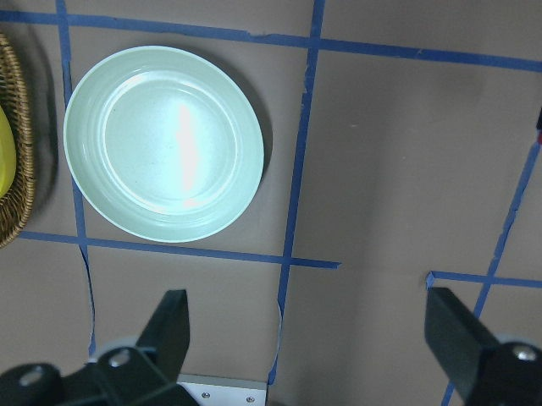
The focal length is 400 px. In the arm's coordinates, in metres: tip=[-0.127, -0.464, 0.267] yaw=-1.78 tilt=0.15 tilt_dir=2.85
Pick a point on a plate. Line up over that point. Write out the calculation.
Plate: pixel (164, 145)
Spot straight below the gripper: (297, 149)
Offset right in the image ≈ -0.135 m
Offset up in the image ≈ 0.006 m
Image right, in the arm's axes = (cos(yaw), sin(yaw)) = (cos(-1.78), sin(-1.78)) = (-0.208, -0.978)
Image up, in the arm's axes = (-sin(yaw), cos(yaw)) = (0.978, -0.208)
Move = offset right * image right + offset up * image up = -0.135 * (-0.208, -0.978) + 0.006 * (0.978, -0.208) = (0.034, 0.131) m
Goal = tip + move = (-0.127, -0.464) + (0.034, 0.131) = (-0.093, -0.333) m
Distance to move = sqrt(0.034^2 + 0.131^2) = 0.135 m
Already lined up (within 0.02 m)? 0.135 >= 0.02, so no
